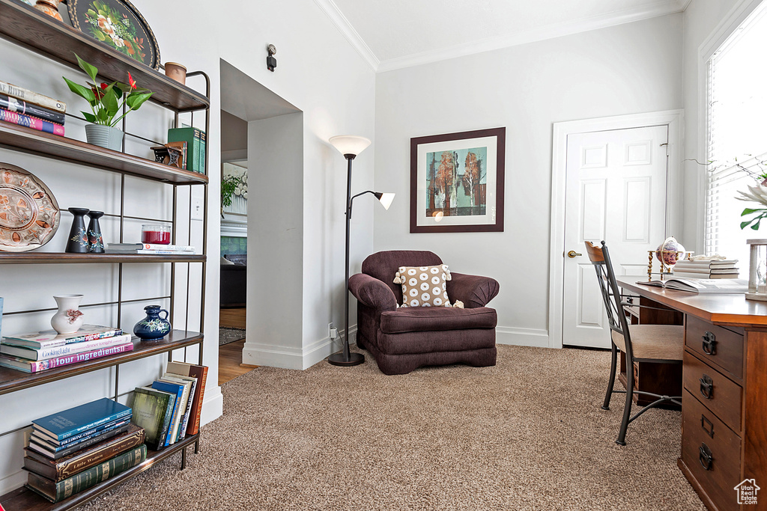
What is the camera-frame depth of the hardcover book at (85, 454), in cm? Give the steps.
Edge pixels: (24, 467), (144, 440)
Real size across the view ≈ 38.2 cm
Size in the image = √((144 - 24)² + (467 - 440)²) = 123 px
Focal length ≈ 390 px
Distance from the camera = focal length · real size / size in the image = 390 · 38.2 / 123 = 121.1 cm
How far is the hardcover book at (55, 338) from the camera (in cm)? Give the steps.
Edge pixels: (4, 344), (114, 327)
Real size across the view ≈ 34.6 cm
Size in the image = √((114 - 4)² + (344 - 327)²) = 111 px
Distance from the camera = focal length · real size / size in the image = 390 · 34.6 / 111 = 121.6 cm
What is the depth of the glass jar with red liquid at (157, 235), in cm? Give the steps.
Edge pixels: (141, 234), (170, 234)
Real size across the view ≈ 11.2 cm
Size in the image = 170 - 141 = 29 px
Distance from the camera = focal length · real size / size in the image = 390 · 11.2 / 29 = 150.6 cm
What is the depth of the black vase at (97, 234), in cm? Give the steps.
Edge pixels: (95, 210), (96, 252)
Real size across the view ≈ 14.1 cm
Size in the image = √((96 - 95)² + (252 - 210)²) = 42 px
Distance from the camera = focal length · real size / size in the image = 390 · 14.1 / 42 = 130.9 cm
